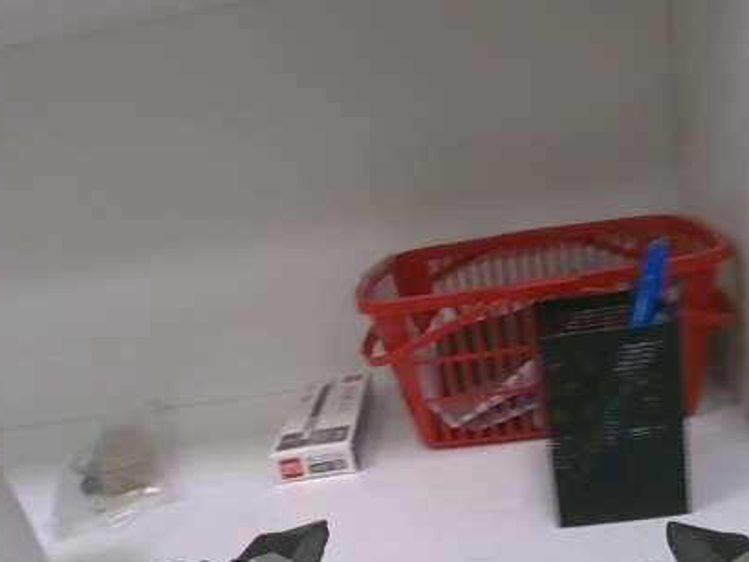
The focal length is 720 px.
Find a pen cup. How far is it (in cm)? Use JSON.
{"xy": [618, 407], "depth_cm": 36.5}
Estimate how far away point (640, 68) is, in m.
0.559
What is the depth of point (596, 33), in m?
0.552
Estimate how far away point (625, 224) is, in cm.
58.9
